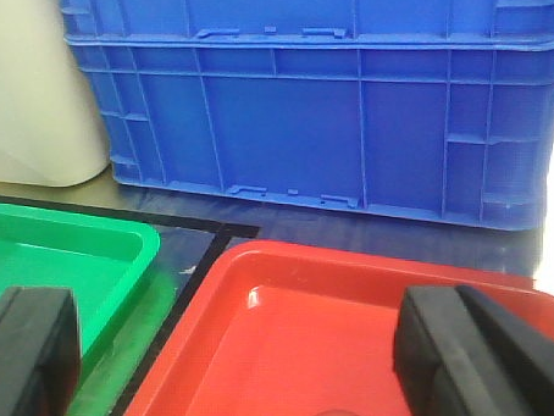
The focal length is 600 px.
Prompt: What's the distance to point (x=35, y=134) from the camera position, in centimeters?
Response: 59.4 cm

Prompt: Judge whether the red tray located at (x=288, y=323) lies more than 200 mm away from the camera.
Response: Yes

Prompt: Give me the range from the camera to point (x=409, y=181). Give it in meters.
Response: 0.514 m

